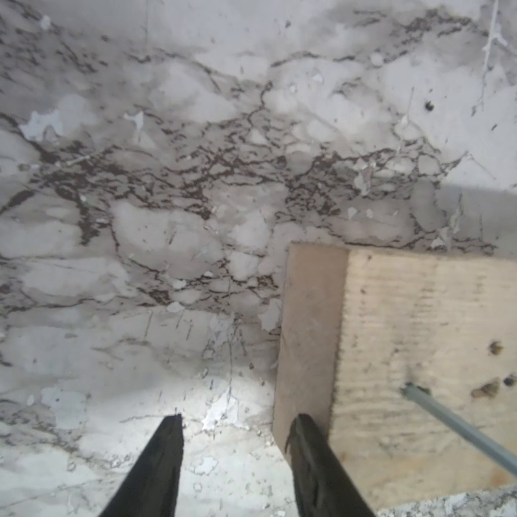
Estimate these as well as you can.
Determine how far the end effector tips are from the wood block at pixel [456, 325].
3.1 inches

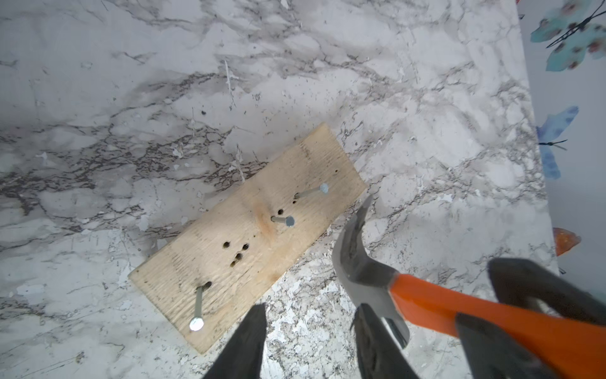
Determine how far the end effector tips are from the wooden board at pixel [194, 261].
4.4 inches

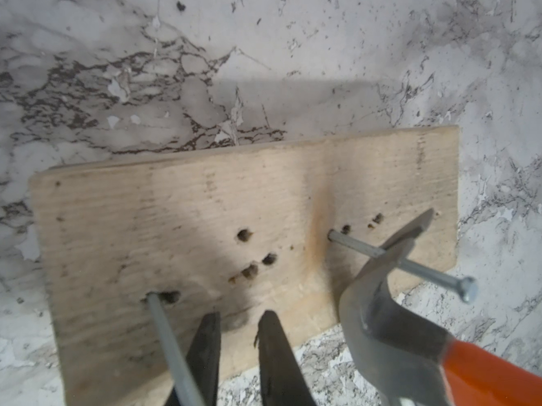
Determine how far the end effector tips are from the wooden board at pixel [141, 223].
1.9 inches

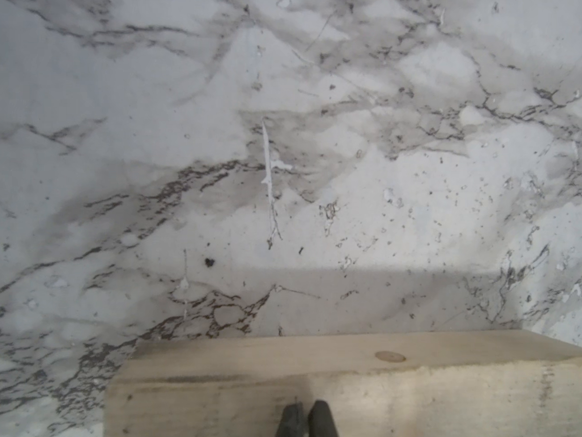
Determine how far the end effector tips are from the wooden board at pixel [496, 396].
2.5 inches

